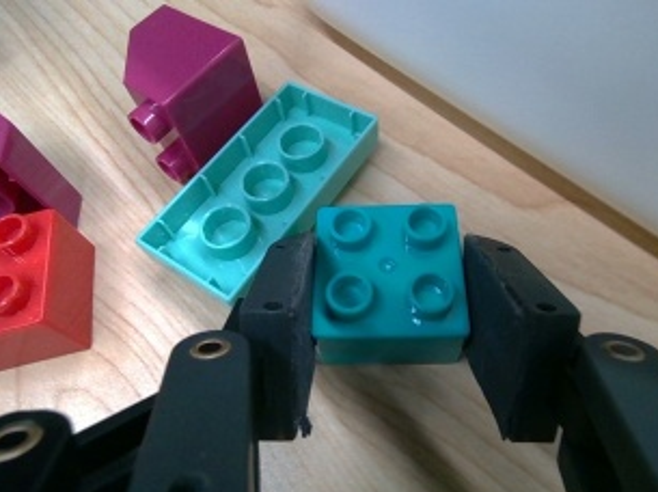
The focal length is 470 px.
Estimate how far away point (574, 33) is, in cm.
8.8
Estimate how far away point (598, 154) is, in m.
0.10
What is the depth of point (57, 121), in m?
0.16
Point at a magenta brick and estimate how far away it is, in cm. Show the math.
Position in the image: (188, 76)
Edge pixels: (137, 128), (230, 35)
Size in the image = √((230 - 137)² + (128 - 35)²) = 132 px
Real size ≈ 3.4 cm
Distance from the camera = focal length · real size / size in the image = 470 · 3.4 / 132 = 12.1 cm
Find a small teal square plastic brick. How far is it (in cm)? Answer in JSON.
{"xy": [391, 311], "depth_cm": 8.4}
